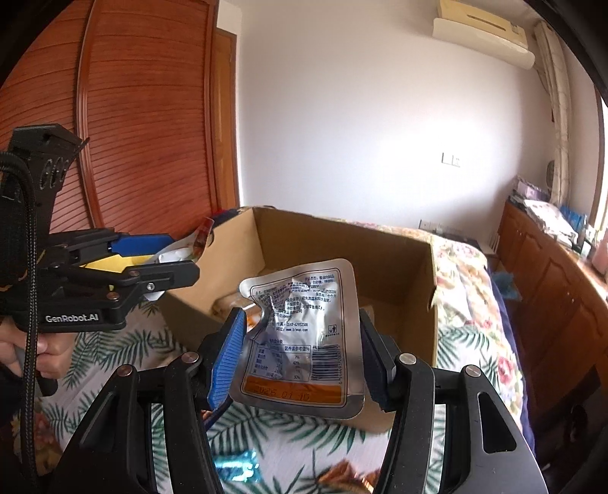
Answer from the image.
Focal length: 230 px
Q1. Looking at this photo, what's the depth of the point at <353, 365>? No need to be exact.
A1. roughly 0.09 metres

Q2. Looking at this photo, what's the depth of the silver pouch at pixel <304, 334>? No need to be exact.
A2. roughly 0.10 metres

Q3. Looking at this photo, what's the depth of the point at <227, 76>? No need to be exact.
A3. roughly 1.60 metres

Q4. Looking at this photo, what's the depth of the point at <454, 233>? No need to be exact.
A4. roughly 1.68 metres

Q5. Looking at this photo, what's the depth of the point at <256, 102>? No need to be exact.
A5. roughly 1.79 metres

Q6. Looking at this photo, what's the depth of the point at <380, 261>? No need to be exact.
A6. roughly 0.34 metres

